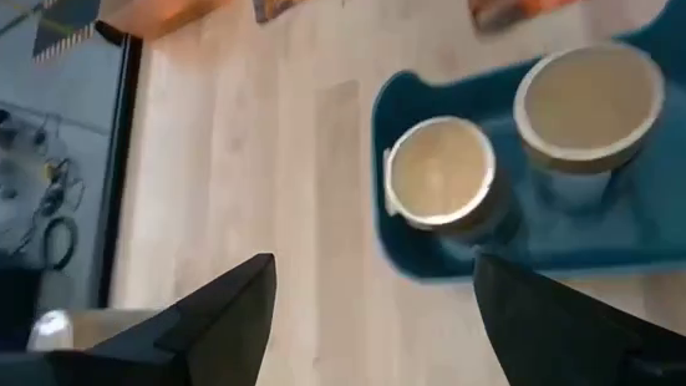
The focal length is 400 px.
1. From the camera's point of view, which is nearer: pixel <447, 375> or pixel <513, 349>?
Pixel <513, 349>, it seems.
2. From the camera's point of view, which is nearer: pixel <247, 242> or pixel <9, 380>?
Pixel <9, 380>, it seems.
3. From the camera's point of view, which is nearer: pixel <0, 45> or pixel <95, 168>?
Pixel <95, 168>, it seems.
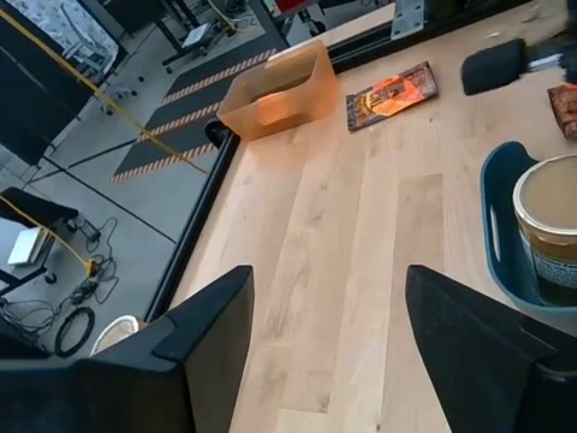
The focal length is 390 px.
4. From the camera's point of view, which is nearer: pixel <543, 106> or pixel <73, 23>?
Pixel <543, 106>, it seems.
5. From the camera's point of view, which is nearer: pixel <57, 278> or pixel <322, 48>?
Pixel <322, 48>, it seems.
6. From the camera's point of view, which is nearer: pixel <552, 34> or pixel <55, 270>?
Pixel <552, 34>, it seems.
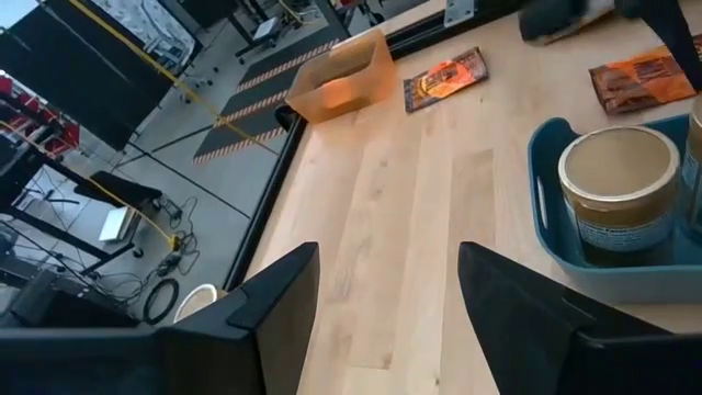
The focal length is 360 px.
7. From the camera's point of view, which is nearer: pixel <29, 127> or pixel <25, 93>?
Pixel <29, 127>, it seems.
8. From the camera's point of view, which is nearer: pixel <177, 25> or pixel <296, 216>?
Pixel <296, 216>, it seems.
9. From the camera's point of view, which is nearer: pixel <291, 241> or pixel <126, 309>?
Pixel <291, 241>, it seems.
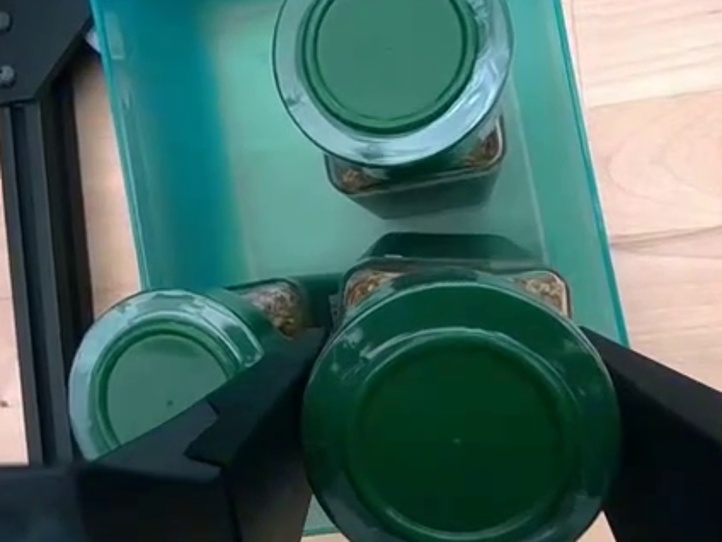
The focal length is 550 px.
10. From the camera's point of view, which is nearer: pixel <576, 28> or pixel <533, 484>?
Pixel <533, 484>, it seems.
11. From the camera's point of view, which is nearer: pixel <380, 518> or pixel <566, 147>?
Pixel <380, 518>, it seems.
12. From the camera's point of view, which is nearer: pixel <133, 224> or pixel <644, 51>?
Pixel <133, 224>, it seems.
